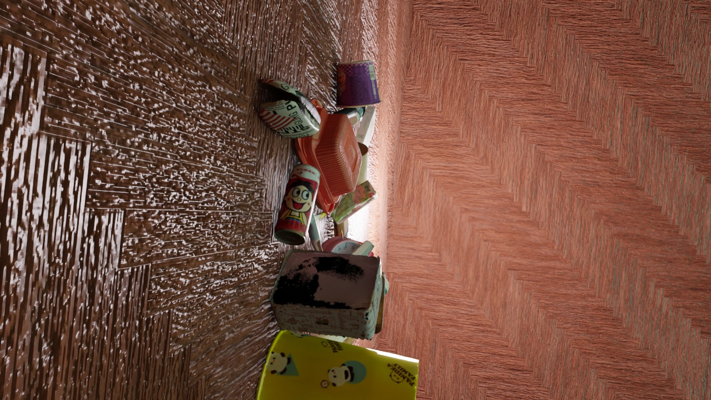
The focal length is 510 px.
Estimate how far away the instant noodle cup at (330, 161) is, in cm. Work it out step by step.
Edge pixels: (311, 99), (349, 192)
Physical span ≈ 19.1 cm
Span in the image = √((349 - 311)² + (192 - 99)²) = 100 px
Distance = focal length × physical span / span in the image = 510 × 19.1 / 100 = 97.4 cm
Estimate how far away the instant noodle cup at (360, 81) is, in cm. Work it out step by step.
Edge pixels: (358, 61), (358, 106)
Physical span ≈ 10.5 cm
Span in the image = 106 - 61 = 45 px
Distance = focal length × physical span / span in the image = 510 × 10.5 / 45 = 119.0 cm
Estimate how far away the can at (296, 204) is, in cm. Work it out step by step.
Edge pixels: (308, 164), (287, 244)
Physical span ≈ 13.9 cm
Span in the image = √((308 - 287)² + (244 - 164)²) = 83 px
Distance = focal length × physical span / span in the image = 510 × 13.9 / 83 = 85.4 cm
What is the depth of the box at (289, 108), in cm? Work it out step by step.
Edge pixels: (258, 113), (319, 113)
Physical span ≈ 9.1 cm
Span in the image = 319 - 258 = 61 px
Distance = focal length × physical span / span in the image = 510 × 9.1 / 61 = 76.1 cm
